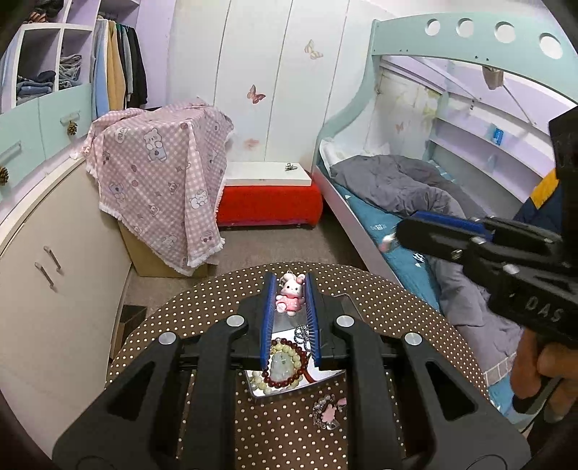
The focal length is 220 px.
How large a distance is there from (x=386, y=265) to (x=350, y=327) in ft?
2.95

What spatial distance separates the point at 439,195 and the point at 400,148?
102.3 cm

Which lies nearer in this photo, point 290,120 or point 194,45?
point 194,45

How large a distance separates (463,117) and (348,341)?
2151 millimetres

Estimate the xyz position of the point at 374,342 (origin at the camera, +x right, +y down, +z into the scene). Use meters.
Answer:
(0.029, 0.040, 0.065)

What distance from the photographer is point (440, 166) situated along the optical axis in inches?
67.09

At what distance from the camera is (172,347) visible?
6.0cm

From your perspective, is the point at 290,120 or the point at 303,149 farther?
the point at 303,149

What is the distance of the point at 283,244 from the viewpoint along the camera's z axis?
146.5 centimetres

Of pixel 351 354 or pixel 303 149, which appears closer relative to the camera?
pixel 351 354

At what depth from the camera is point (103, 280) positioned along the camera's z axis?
0.69 meters

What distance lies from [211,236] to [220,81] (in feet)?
3.31

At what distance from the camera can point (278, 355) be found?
0.24 metres

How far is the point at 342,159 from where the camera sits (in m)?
1.46

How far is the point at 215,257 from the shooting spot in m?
1.06

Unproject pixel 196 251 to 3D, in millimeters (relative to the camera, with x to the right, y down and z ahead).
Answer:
(-383, 112, 857)

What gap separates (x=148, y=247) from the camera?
3.065 ft

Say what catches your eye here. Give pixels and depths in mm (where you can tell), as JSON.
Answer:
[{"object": "pink brooch", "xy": [329, 410], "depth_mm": 185}, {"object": "round table", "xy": [217, 289], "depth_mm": 315}, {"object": "grey tray", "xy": [289, 389]}, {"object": "pink bunny charm", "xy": [289, 295], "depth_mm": 124}]
